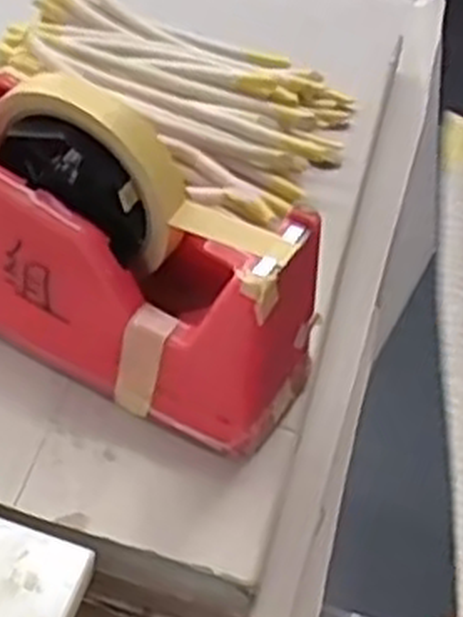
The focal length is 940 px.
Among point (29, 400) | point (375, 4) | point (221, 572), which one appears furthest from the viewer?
point (375, 4)

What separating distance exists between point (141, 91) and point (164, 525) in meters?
0.27

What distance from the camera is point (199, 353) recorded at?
14.94 inches

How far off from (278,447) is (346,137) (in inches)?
9.20

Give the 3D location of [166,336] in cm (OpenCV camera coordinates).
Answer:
(-2.7, 1.2, 38.8)

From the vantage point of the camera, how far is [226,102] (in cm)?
53.6

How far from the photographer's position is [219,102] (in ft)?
1.76

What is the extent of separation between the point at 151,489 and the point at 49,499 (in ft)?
0.14

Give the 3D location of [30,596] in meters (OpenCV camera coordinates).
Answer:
(-0.077, 0.111, 0.354)

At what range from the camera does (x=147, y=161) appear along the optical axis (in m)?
0.37

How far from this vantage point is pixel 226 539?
0.38m

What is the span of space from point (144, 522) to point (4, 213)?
0.465 ft

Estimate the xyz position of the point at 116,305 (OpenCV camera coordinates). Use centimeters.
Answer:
(-4.9, -0.1, 39.1)

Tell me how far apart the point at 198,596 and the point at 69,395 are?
0.10m

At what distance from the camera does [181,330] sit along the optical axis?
392 millimetres

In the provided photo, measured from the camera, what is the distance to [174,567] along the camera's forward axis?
37.8cm

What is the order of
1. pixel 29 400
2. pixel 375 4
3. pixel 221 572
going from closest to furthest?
pixel 221 572 < pixel 29 400 < pixel 375 4

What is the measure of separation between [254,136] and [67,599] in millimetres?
274

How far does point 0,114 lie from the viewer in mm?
394

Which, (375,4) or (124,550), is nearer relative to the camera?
(124,550)

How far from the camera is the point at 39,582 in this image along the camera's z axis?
14.12 inches

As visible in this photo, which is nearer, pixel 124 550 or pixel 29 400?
pixel 124 550
